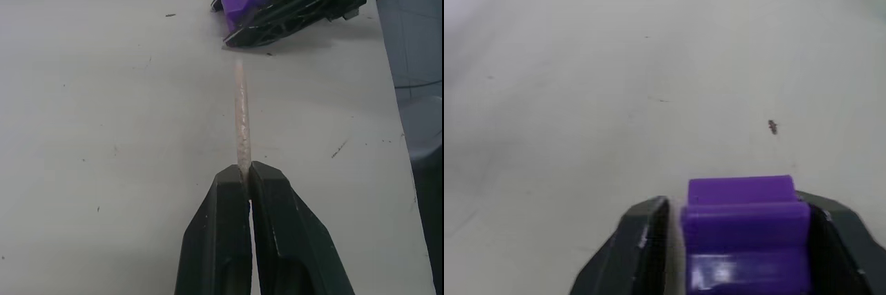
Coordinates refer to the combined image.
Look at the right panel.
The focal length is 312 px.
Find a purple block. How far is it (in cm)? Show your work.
Location: (746, 234)
Endpoints: (684, 240), (807, 237)
Apparent size = √((807 − 684)² + (240 − 237)²) = 123 px
Real size ≈ 3.1 cm
Depth = focal length × real size / apparent size = 312 × 3.1 / 123 = 7.9 cm
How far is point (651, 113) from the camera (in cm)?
13.1
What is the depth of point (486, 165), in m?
0.12
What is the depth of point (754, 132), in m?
0.12
